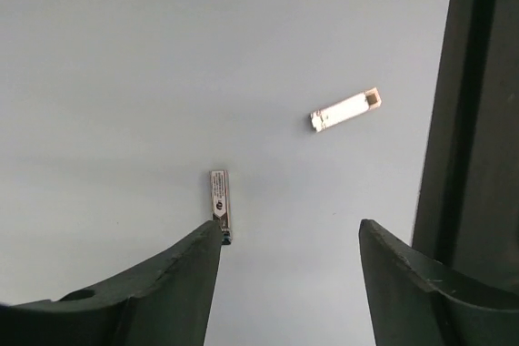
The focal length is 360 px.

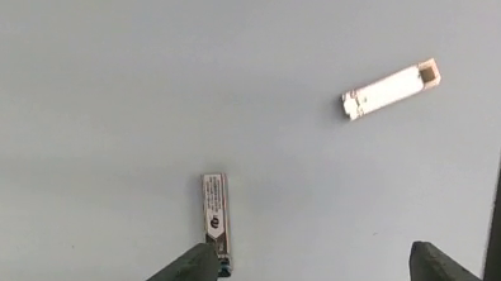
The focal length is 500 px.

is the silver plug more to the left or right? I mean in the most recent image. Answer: Right
